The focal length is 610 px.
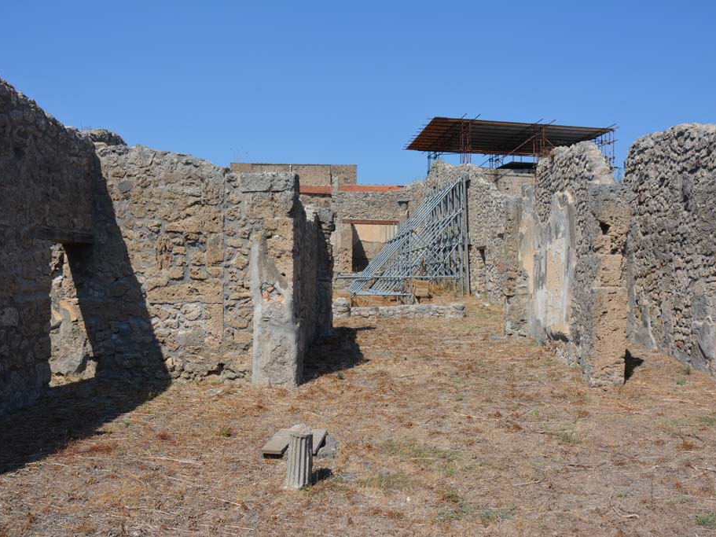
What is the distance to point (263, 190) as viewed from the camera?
302 inches

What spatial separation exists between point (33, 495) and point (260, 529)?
1646 mm

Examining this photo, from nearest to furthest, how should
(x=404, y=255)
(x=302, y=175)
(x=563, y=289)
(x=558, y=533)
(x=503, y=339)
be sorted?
(x=558, y=533), (x=563, y=289), (x=503, y=339), (x=404, y=255), (x=302, y=175)

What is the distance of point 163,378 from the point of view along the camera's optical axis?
786cm

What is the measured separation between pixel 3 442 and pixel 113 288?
9.21ft

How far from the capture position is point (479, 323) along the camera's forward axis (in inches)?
563

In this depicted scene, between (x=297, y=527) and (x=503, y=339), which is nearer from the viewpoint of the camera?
(x=297, y=527)

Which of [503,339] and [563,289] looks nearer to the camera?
[563,289]

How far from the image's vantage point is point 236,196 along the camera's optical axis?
305 inches

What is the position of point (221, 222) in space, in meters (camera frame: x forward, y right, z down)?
(7.76, -1.72, -0.58)

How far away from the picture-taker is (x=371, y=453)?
214 inches

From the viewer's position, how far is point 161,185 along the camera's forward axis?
779 centimetres

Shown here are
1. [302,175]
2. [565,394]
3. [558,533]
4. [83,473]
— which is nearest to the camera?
[558,533]

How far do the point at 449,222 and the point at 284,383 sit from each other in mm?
15022

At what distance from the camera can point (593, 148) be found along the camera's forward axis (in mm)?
8699

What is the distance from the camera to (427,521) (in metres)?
4.08

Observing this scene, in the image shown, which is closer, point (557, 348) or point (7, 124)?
point (7, 124)

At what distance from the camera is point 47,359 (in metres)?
6.83

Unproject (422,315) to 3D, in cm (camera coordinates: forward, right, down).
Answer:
(1575, 166, 121)

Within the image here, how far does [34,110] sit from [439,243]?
55.3 feet

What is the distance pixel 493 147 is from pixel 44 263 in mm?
22726

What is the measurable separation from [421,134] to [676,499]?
2280 centimetres

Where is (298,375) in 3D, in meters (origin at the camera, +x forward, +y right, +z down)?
(7.89, -0.76, 1.37)
